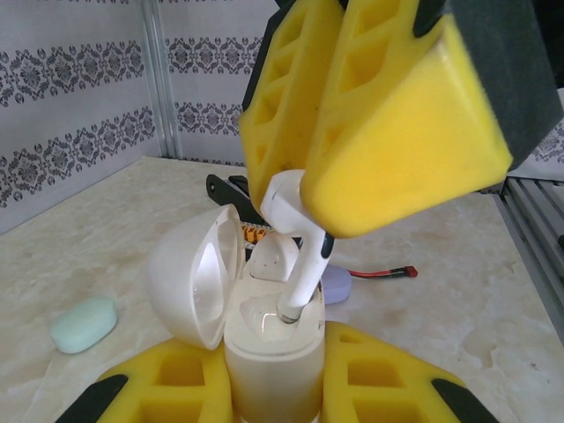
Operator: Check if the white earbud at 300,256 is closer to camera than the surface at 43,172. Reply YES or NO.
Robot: YES.
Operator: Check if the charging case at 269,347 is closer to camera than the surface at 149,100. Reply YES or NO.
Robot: YES.
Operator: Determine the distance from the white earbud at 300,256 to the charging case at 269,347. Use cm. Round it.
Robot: 2 cm.
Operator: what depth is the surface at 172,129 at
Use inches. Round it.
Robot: 32 in.
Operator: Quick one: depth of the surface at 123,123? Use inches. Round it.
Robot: 28 in.
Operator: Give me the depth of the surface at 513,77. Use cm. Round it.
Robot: 6 cm.
